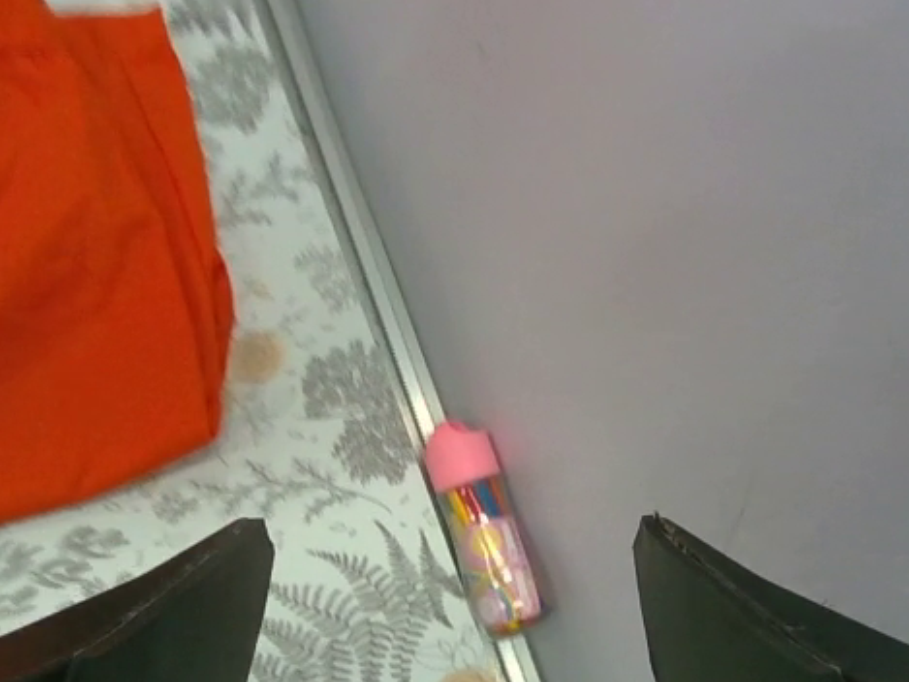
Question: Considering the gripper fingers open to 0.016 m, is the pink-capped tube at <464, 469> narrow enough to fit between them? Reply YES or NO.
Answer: NO

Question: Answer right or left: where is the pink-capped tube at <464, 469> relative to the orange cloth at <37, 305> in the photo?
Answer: right

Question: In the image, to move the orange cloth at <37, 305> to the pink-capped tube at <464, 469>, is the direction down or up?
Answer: down

